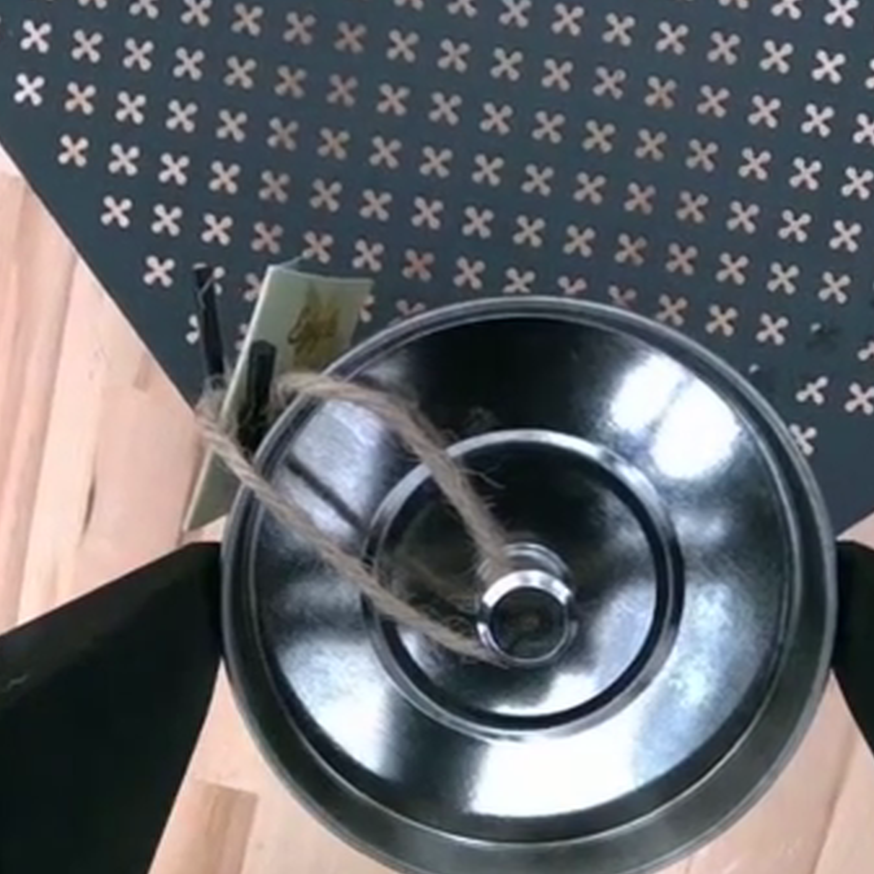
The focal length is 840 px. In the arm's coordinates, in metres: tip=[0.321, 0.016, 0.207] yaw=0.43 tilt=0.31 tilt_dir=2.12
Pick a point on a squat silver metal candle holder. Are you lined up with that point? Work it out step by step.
Squat silver metal candle holder: pixel (522, 590)
Going straight down, the gripper lands at: (530, 587)
Gap right in the picture ≈ -0.002 m
Gap up in the picture ≈ 0.003 m
Picture right, in the arm's axes = (cos(yaw), sin(yaw)) = (cos(0.43), sin(0.43)) = (0.909, 0.417)
Picture up, in the arm's axes = (-sin(yaw), cos(yaw)) = (-0.417, 0.909)
Move = gap right × picture right + gap up × picture up = -0.002 × (0.909, 0.417) + 0.003 × (-0.417, 0.909) = (-0.003, 0.002) m
New position = tip + move = (0.321, 0.016) + (-0.003, 0.002) = (0.318, 0.018) m
Length of the move = √((-0.003)² + 0.002²) = 0.004 m
Lined up (within 0.02 m)? 0.004 < 0.02, so yes
